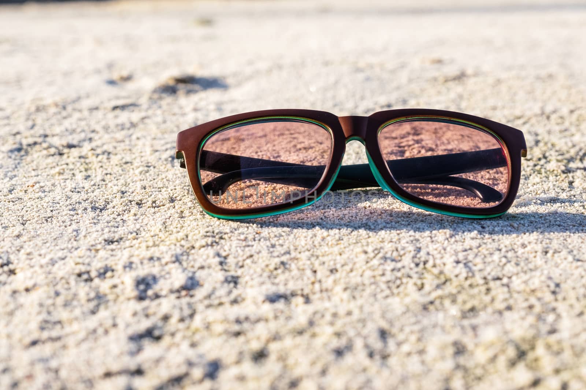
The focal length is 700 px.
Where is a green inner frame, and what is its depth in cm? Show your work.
Position in the image: (370, 160)
Edge pixels: (196, 165), (508, 160)
Size in the image = √((508 − 196)² + (165 − 160)²) = 312 px
True size ≈ 12.7 cm
Distance = focal length × true size / size in the image = 700 × 12.7 / 312 = 28.5 cm
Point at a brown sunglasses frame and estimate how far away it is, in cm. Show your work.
Position in the image: (339, 143)
Edge pixels: (178, 158), (524, 155)
Size in the image = √((524 − 178)² + (158 − 155)²) = 346 px
True size ≈ 14.0 cm
Distance = focal length × true size / size in the image = 700 × 14.0 / 346 = 28.3 cm
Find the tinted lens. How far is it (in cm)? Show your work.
Position in the image: (263, 162)
Edge pixels: (201, 177), (332, 146)
Size in the image = √((332 − 201)² + (177 − 146)²) = 135 px
True size ≈ 5.7 cm
Distance = focal length × true size / size in the image = 700 × 5.7 / 135 = 29.6 cm
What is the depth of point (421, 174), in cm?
29.6
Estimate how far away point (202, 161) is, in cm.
28.8
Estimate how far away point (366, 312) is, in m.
0.22
